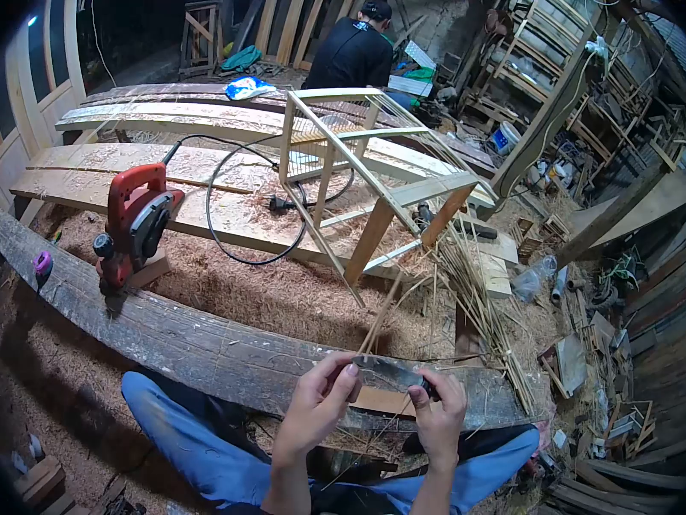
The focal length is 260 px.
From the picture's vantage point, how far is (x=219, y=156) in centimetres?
58.4

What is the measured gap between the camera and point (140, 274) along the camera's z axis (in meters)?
0.726

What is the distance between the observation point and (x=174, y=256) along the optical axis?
81.1cm

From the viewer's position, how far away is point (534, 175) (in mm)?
2178

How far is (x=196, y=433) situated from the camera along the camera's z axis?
0.301 metres

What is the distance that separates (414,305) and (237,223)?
819 millimetres

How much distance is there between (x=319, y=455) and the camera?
0.488 metres

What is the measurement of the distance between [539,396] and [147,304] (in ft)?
2.785

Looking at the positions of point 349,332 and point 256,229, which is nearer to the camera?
point 256,229

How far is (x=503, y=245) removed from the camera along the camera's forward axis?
673 millimetres

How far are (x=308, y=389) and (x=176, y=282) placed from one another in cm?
73.7

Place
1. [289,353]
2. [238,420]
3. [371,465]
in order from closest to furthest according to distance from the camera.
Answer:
[289,353] < [371,465] < [238,420]

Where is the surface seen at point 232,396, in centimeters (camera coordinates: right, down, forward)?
(-16.6, 20.6, 32.9)

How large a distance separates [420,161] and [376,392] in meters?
0.685

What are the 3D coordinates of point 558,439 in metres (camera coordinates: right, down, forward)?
(1.282, 1.085, 0.869)

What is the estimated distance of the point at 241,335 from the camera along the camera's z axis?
0.385 meters

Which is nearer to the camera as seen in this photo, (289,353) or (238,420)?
(289,353)

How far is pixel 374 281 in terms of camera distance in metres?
0.990

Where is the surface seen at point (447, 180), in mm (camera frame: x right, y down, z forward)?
(154, -115, 356)

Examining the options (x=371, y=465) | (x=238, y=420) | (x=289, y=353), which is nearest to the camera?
(x=289, y=353)

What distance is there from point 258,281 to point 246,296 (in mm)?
65

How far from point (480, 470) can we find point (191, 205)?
843mm
